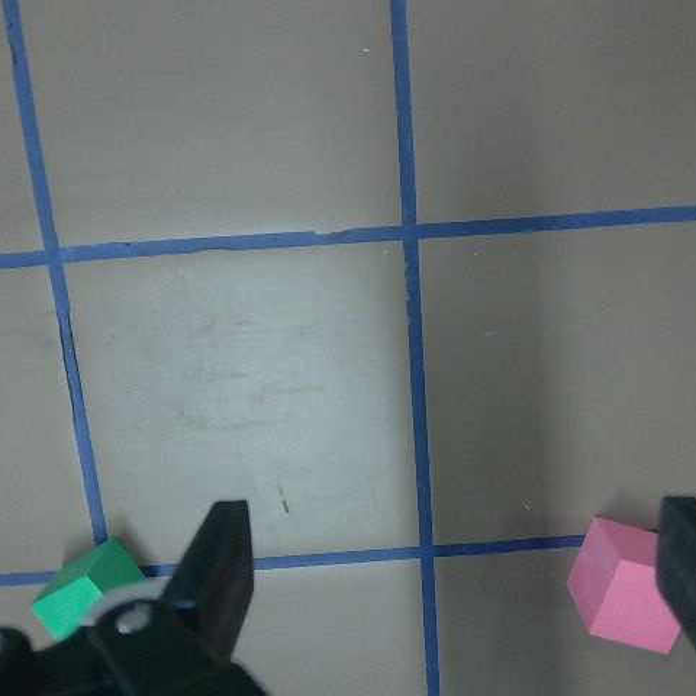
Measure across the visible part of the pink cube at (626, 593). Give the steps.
Actual size ≈ 8.1 cm
Opposite edges: (613, 640), (645, 530)
Size in pixels = √((645 - 613)² + (640 - 530)²) = 115 px
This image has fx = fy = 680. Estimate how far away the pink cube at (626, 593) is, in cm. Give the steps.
Depth = focal length · actual size / size in pixels = 680 · 8.1 / 115 = 47.9 cm
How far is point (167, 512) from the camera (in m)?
0.498
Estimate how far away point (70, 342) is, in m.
0.467
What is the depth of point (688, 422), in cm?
49.3
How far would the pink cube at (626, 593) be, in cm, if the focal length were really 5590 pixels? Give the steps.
Depth = focal length · actual size / size in pixels = 5590 · 8.1 / 115 = 393.7 cm
